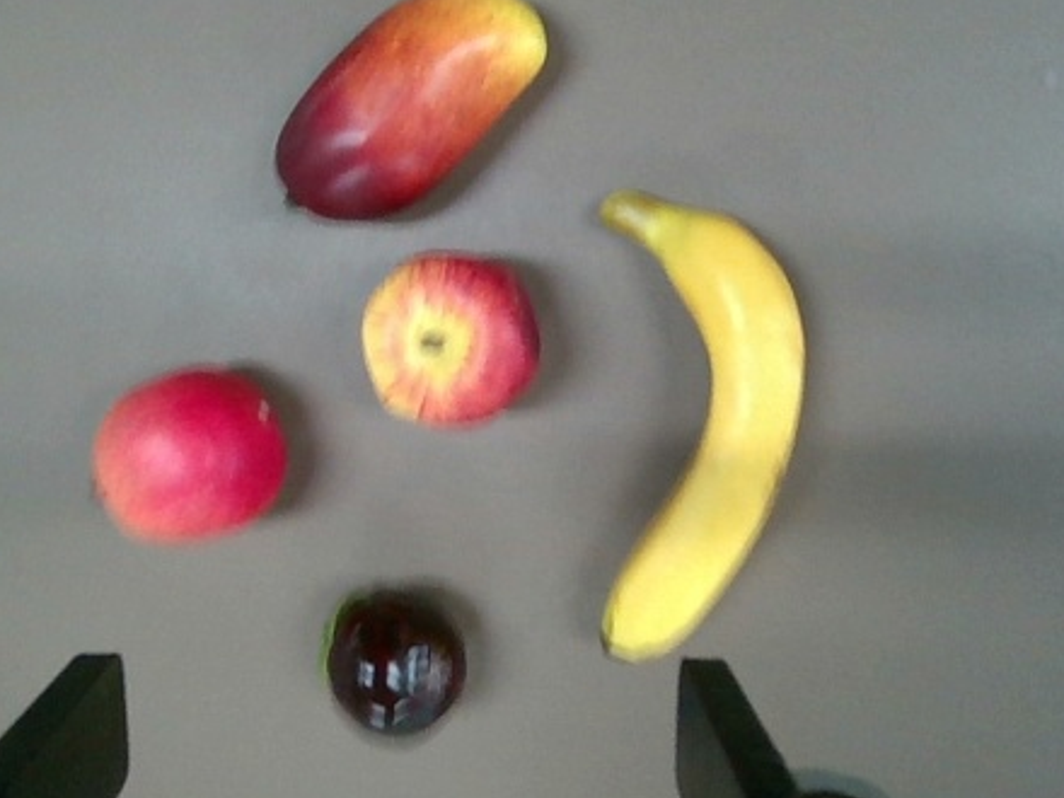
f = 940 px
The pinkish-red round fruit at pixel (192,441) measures 8 centimeters across.
